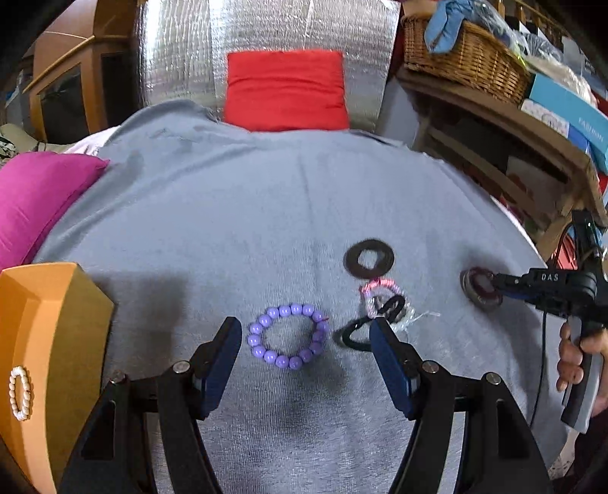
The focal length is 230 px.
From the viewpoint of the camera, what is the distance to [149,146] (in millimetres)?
361

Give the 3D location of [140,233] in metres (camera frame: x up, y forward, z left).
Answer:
(0.034, 0.239, 0.203)

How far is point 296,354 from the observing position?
0.536 ft

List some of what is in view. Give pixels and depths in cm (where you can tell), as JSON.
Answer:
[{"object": "black hair tie", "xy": [355, 334]}, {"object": "magenta cushion", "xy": [34, 198]}, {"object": "grey cloth", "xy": [227, 212], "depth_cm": 27.2}, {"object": "wicker basket", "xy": [463, 57]}, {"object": "red cushion", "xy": [285, 89], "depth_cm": 59.3}, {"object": "dark flat ring", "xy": [368, 258]}]

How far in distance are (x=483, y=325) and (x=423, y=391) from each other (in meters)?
0.19

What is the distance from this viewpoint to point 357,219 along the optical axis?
0.28m

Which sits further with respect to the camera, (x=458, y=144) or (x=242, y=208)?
(x=458, y=144)

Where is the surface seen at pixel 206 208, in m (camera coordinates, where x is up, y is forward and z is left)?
(0.068, 0.277, 0.125)

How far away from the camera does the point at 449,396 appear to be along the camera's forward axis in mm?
55

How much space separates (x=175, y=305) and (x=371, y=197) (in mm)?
287

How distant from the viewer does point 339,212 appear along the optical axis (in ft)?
0.93

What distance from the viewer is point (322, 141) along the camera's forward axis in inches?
19.04

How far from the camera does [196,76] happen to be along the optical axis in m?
0.61

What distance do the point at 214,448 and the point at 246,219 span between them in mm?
233

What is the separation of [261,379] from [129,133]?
0.56 m

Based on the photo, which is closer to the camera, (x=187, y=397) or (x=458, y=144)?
(x=187, y=397)

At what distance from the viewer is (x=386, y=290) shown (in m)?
0.21

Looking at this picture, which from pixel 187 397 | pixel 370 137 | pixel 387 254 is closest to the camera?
pixel 187 397
